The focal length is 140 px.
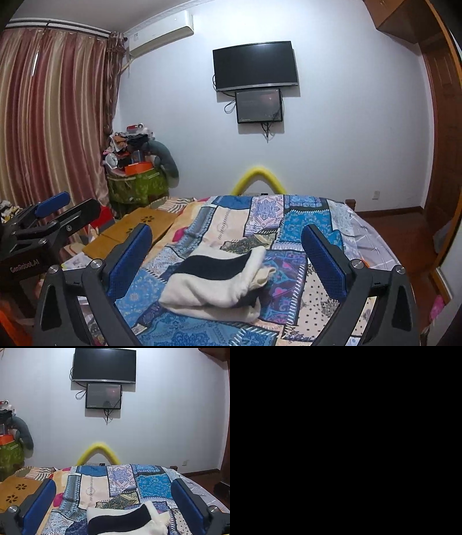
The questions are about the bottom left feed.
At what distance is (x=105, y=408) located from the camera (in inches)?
59.51

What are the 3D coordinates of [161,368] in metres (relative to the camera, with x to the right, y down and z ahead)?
(0.600, -0.946, 1.556)

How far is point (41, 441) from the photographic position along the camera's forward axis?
61.89 inches

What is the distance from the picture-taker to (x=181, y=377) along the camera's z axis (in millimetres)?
1612

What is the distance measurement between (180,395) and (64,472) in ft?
5.504

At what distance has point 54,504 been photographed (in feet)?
1.905

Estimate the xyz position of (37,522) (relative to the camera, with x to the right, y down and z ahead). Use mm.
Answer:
(-56, 60, 77)

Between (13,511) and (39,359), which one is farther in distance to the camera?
(39,359)

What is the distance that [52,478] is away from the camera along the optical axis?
79.8cm

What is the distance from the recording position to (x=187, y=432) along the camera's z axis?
1.796m

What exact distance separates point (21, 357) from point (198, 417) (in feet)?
8.705

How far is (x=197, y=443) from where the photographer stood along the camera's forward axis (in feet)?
6.100

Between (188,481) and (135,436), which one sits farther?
(135,436)

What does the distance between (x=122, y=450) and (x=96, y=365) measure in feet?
3.493

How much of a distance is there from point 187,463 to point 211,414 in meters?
0.874

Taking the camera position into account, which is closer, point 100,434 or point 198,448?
point 100,434

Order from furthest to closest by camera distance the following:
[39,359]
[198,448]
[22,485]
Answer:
[198,448] > [39,359] > [22,485]

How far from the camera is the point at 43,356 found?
1.348 meters

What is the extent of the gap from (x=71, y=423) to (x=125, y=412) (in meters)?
0.656

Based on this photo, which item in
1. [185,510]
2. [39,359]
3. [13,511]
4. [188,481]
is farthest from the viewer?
[39,359]

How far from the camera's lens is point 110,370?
4.681 ft

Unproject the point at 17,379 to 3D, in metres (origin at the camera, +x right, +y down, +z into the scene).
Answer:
(-1.287, -0.815, 1.360)

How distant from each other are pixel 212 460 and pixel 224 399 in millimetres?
1082
